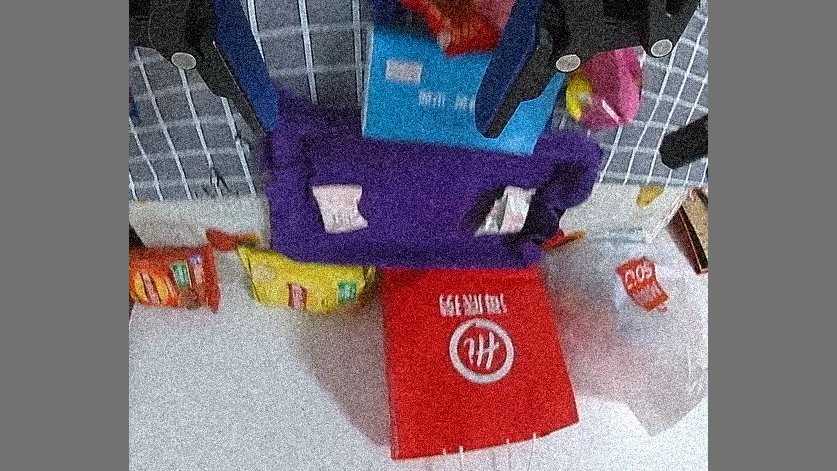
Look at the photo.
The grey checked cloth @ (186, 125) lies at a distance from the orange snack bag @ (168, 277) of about 27.1 cm.
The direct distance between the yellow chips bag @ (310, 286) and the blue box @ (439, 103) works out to 31.7 cm.
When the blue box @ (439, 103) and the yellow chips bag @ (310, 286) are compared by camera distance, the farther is the yellow chips bag.
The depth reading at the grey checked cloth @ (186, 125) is 27.9 cm.
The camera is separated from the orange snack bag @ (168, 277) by 42.3 cm.
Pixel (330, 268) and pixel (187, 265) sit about 21.8 cm from each other.
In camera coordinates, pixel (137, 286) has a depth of 41.3 cm.
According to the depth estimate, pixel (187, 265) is 42.2 cm from the camera.
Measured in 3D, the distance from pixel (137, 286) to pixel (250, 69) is 54.0 cm.
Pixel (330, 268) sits 44.6 cm from the camera.
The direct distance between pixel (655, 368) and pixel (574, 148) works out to 30.1 cm.
